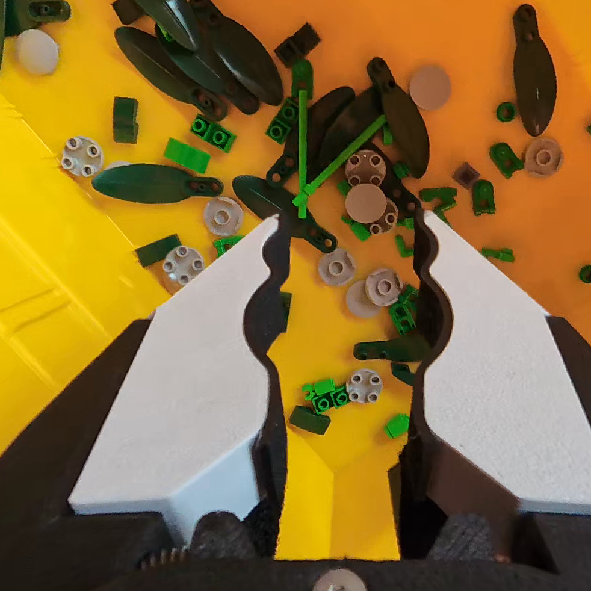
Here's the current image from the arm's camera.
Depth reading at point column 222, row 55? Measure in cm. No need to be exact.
about 18 cm
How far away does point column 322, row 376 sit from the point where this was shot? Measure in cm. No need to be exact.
about 21 cm
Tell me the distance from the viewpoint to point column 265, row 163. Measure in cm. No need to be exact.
about 19 cm
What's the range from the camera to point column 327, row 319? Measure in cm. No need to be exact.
about 21 cm
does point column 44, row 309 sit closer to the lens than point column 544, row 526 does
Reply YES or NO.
NO
